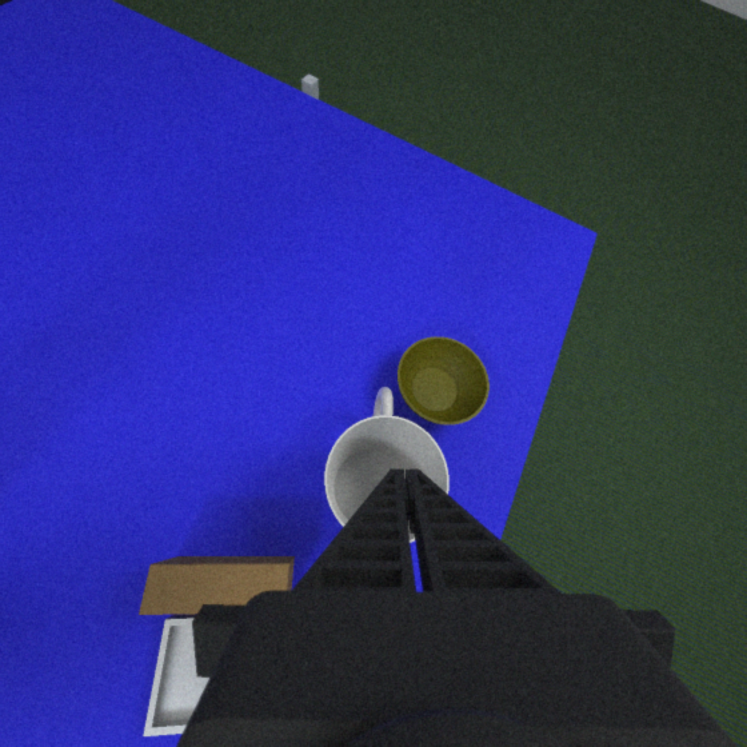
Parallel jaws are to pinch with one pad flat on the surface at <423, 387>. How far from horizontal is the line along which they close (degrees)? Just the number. 90
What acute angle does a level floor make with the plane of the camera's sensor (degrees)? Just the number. 24
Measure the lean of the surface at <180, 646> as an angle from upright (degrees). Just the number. 90
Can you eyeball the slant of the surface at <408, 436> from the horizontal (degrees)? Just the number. 86
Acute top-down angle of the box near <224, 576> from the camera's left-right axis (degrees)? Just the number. 1
